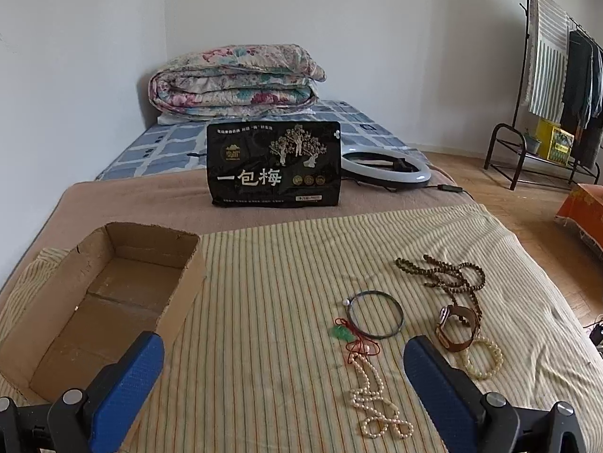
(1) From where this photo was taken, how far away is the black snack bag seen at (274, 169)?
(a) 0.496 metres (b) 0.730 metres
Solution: a
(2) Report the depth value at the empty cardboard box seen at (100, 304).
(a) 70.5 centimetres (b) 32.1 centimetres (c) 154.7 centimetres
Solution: b
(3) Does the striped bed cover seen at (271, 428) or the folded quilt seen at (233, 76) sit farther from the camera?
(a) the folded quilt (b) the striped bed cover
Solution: a
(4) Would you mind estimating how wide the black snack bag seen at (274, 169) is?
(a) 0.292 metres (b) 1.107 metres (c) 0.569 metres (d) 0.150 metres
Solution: d
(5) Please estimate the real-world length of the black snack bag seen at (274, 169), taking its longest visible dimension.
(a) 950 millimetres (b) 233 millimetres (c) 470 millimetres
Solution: b
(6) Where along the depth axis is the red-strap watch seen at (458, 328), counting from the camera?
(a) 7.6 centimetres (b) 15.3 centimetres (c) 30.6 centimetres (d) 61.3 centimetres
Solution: c
